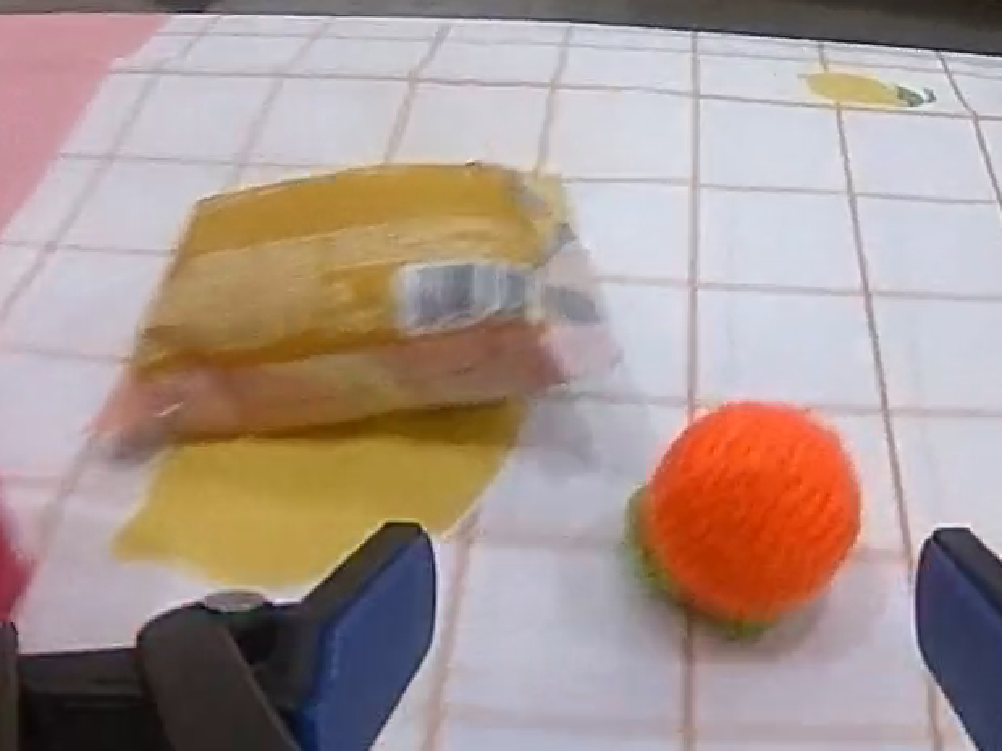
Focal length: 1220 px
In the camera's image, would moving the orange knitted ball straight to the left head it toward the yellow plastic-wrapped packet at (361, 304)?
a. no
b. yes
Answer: b
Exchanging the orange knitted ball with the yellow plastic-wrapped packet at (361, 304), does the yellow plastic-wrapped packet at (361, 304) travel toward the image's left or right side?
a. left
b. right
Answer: b
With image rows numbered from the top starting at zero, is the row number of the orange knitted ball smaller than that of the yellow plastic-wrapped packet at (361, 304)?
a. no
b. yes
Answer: a
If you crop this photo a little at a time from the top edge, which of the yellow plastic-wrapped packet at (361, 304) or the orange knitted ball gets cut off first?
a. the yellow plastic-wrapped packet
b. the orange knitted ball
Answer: a
